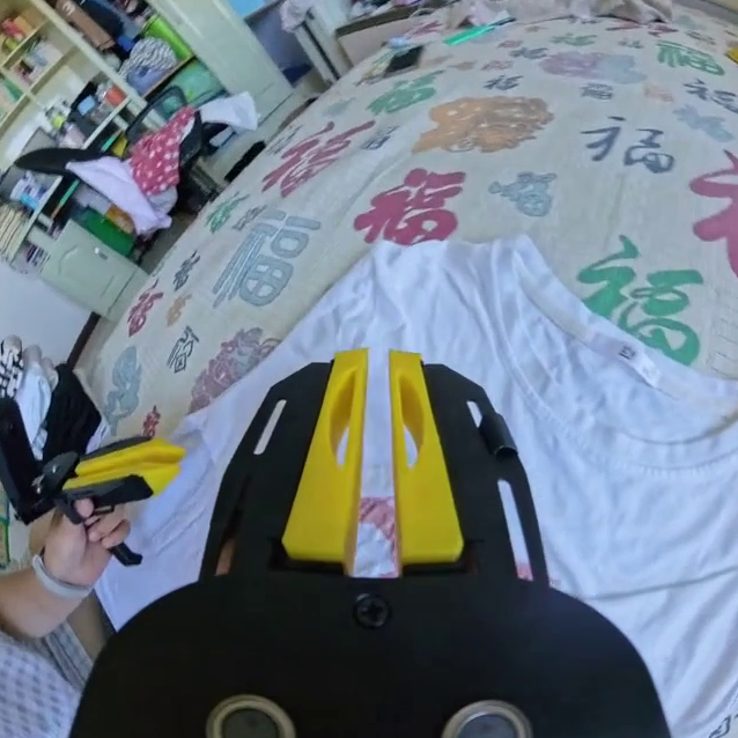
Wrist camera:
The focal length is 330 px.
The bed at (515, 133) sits 30.4 centimeters from the camera.
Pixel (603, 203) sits 22.1 centimeters from the camera.
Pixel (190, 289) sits 47.0 centimeters from the camera.
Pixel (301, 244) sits 37.7 centimeters from the camera.
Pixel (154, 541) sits 30.9 centimeters from the camera.
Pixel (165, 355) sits 43.0 centimeters from the camera.
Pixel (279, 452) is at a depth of 8.0 centimeters.
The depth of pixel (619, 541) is 14.0 centimeters.
